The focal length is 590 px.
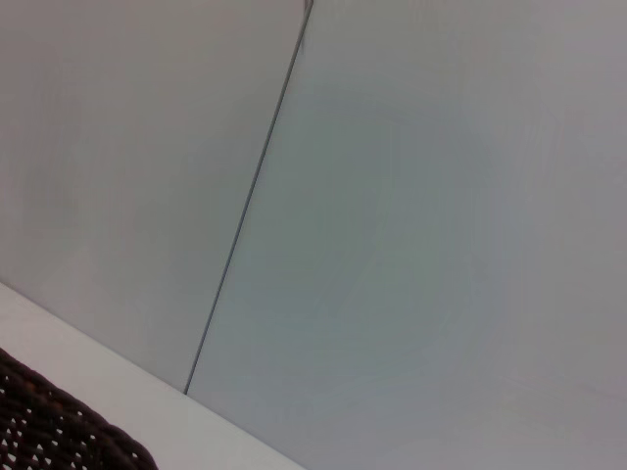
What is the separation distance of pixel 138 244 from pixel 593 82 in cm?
41.5

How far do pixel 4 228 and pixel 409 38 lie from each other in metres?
0.490

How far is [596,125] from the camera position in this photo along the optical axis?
397 millimetres

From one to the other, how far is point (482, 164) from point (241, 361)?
26.7 centimetres

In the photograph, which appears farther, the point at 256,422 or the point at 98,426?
the point at 256,422

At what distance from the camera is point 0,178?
0.663 m

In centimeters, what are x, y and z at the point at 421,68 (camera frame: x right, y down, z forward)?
(7.6, -12.7, 44.8)

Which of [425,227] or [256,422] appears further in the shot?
[256,422]

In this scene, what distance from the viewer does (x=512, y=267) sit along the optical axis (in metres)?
0.422

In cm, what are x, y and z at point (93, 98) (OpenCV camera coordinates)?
(-22.6, -13.8, 59.7)

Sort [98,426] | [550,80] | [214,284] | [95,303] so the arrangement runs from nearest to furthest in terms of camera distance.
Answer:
[98,426] → [550,80] → [214,284] → [95,303]

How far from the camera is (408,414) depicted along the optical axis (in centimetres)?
46.0

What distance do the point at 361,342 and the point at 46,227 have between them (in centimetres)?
37.2

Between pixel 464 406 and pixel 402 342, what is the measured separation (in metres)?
0.064

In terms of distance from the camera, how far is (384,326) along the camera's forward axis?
466 mm

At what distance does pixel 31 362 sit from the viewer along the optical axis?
1.707 feet

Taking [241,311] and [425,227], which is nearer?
[425,227]

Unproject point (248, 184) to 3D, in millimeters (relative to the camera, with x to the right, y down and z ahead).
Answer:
(-63, -46, 519)

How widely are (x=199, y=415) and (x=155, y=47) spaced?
0.341m

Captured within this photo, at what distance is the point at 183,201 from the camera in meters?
0.552

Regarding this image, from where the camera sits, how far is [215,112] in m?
0.532

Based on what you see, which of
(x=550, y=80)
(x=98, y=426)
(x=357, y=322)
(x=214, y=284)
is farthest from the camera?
(x=214, y=284)

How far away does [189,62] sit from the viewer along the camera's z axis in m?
0.542
